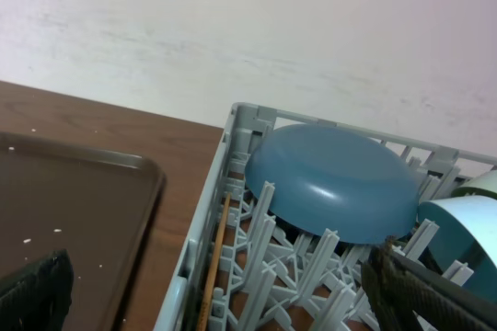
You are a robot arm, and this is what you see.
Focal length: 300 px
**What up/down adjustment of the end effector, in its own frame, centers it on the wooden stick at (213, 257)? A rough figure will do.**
14 centimeters down

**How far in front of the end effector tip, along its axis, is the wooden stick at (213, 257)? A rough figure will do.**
16 centimeters

